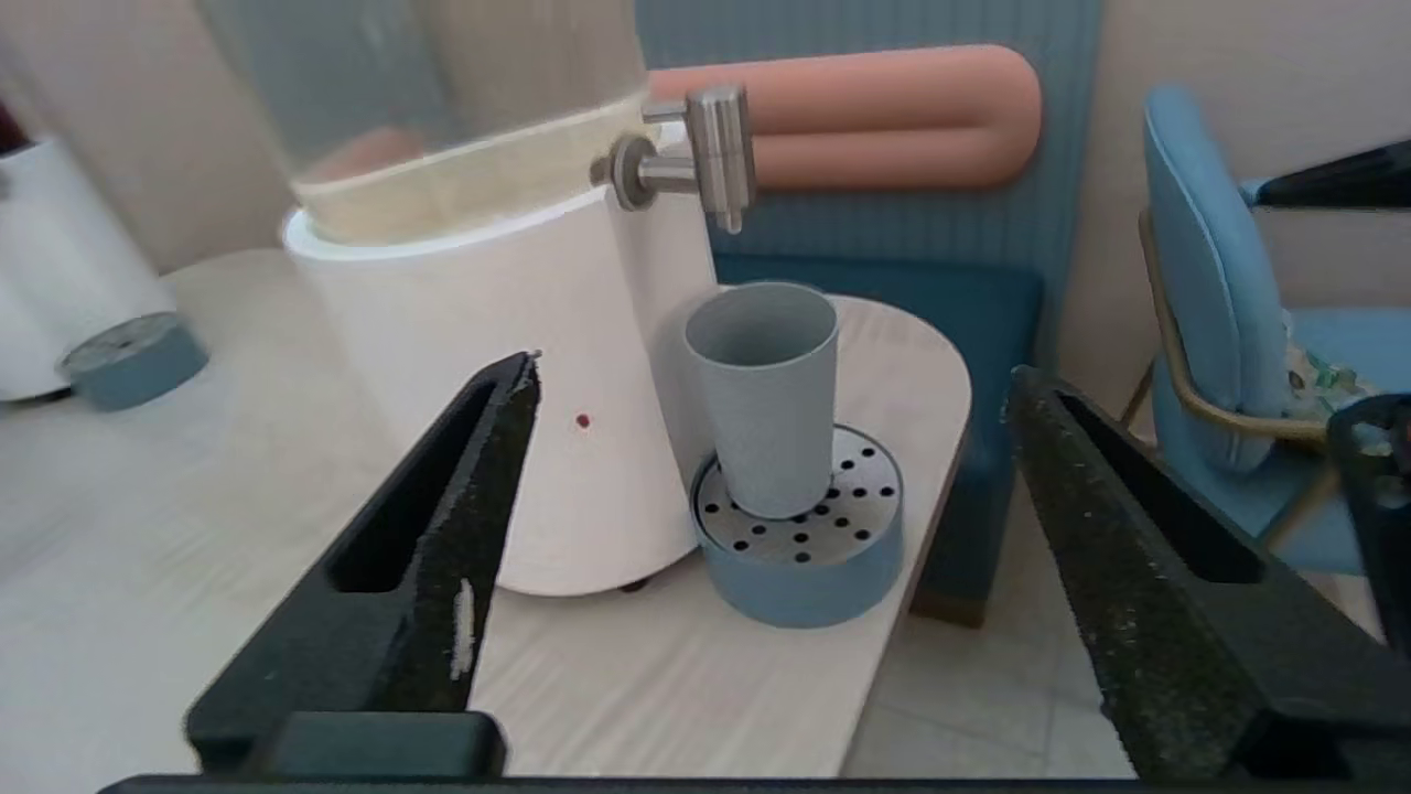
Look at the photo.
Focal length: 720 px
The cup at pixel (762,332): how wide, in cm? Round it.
6 cm, roughly.

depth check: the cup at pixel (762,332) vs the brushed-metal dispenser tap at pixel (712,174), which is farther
The cup is further.

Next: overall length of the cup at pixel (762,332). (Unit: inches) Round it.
5 in end to end.

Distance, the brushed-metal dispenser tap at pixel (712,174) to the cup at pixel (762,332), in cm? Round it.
~10 cm

